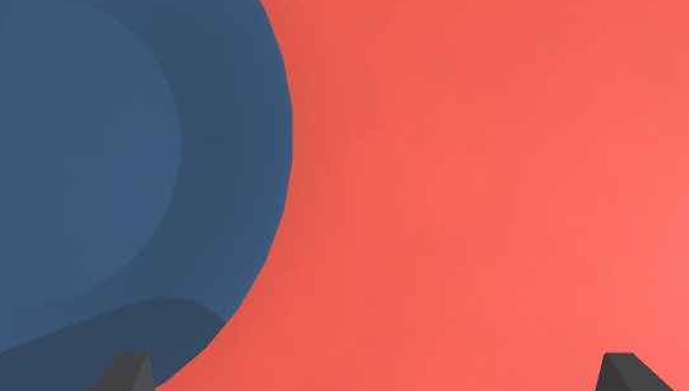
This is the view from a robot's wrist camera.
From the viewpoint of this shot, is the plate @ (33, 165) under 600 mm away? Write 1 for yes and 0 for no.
1
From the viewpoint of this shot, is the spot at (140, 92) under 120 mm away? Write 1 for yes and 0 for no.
0
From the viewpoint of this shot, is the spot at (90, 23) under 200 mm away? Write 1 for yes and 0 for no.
0
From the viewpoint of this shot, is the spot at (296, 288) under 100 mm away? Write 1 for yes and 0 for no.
0
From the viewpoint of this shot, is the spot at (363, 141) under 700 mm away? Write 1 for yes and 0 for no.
1
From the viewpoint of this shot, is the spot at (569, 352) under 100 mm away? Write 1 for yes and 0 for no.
0
